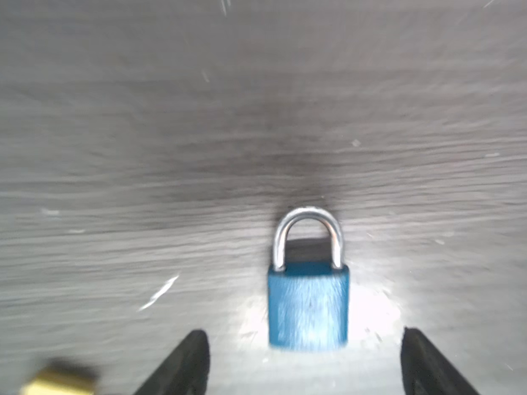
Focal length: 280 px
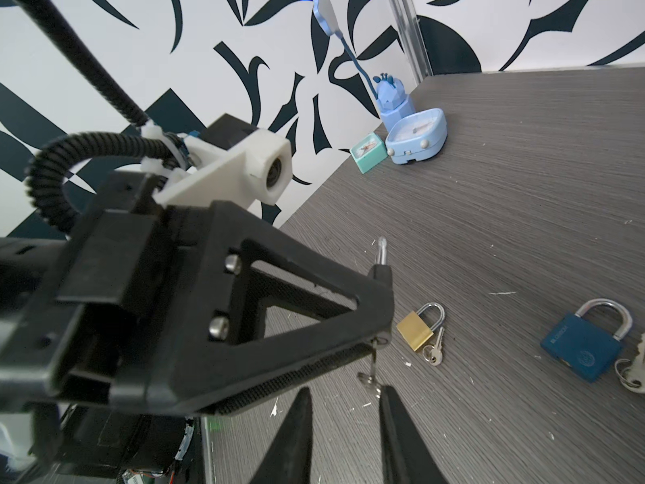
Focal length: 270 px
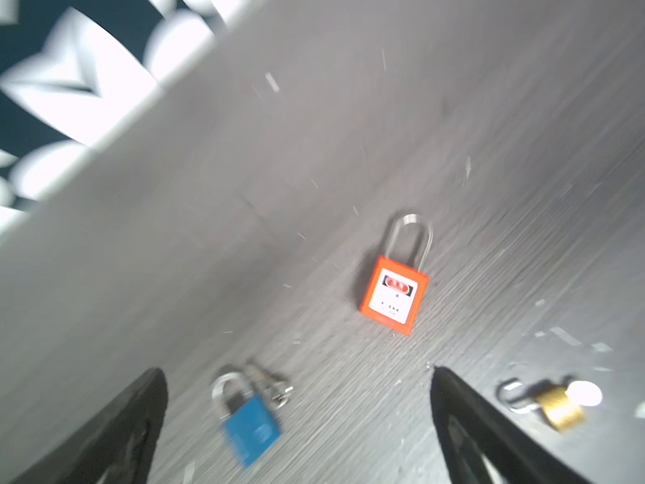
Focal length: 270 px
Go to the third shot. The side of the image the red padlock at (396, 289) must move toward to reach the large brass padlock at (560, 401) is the right.
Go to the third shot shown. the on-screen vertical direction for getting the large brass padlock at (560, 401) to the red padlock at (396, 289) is up
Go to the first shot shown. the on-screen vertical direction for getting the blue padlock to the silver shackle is up
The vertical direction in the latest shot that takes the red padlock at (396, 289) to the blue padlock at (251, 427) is down.
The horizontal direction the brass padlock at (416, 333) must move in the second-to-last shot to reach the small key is right.
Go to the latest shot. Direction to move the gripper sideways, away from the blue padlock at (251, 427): right.
